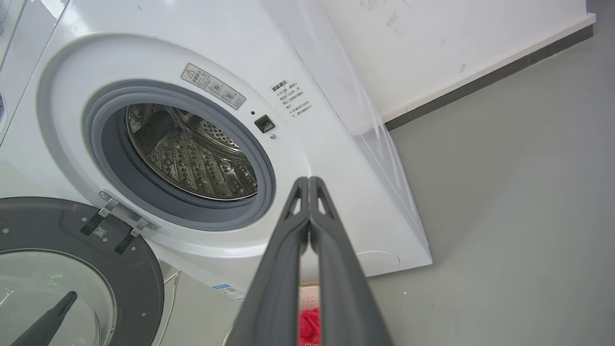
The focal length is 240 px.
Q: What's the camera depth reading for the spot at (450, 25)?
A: 714mm
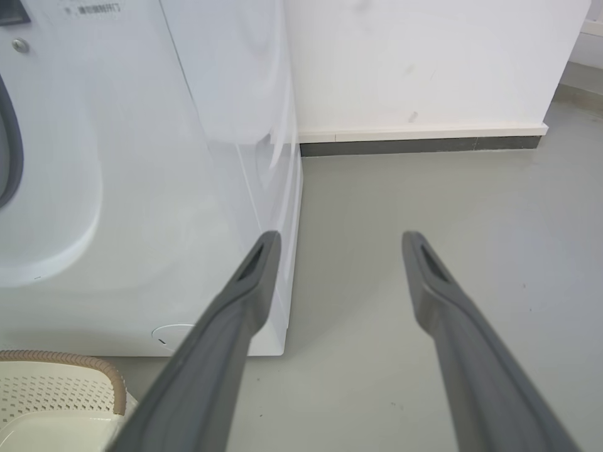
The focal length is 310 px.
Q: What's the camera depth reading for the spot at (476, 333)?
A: 69mm
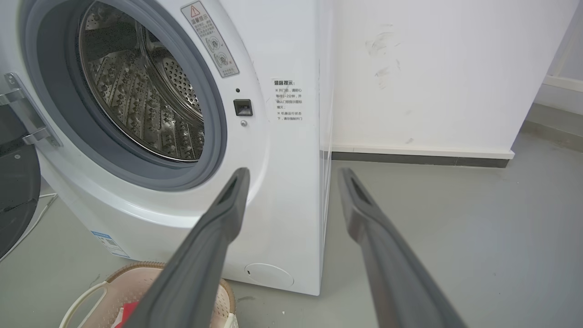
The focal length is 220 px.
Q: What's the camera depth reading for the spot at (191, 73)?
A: 277mm
